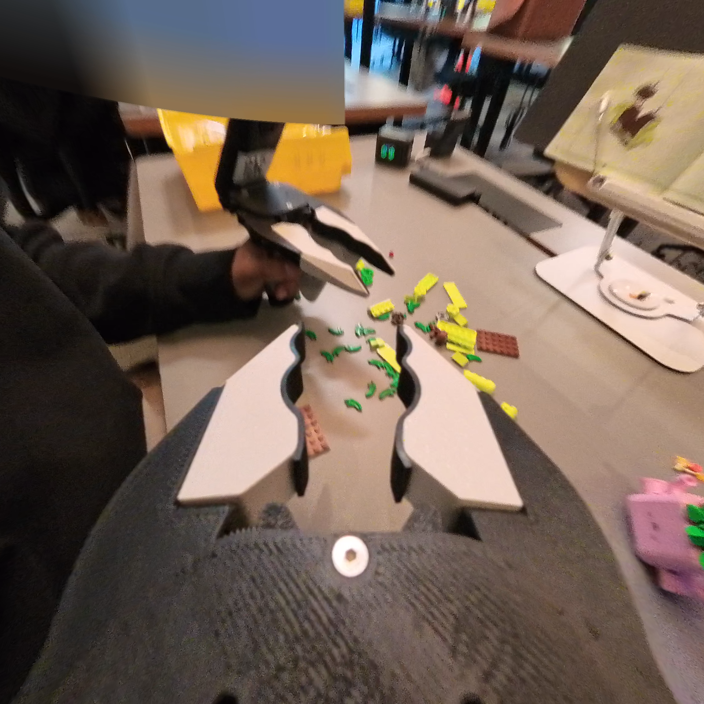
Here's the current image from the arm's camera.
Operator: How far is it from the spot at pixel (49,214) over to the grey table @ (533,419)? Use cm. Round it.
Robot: 135
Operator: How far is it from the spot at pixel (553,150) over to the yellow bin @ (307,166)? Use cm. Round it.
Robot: 37
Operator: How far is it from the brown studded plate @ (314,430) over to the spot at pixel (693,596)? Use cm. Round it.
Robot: 30
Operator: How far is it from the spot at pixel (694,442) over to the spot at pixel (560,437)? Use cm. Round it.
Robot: 14
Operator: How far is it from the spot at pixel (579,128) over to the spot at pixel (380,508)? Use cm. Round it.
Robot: 47
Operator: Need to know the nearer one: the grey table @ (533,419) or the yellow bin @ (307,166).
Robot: grey table
